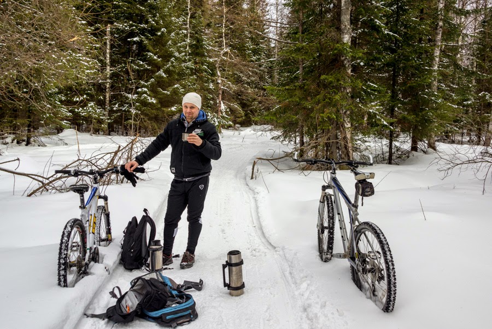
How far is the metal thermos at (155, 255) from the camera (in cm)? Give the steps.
Edges: (156, 239), (156, 271)
Physical size across the view ≈ 34.9 cm
Size in the image = 271 - 239 = 32 px
Focal length ≈ 290 px
Distance = focal length * physical size / size in the image = 290 * 34.9 / 32 = 316.3 cm
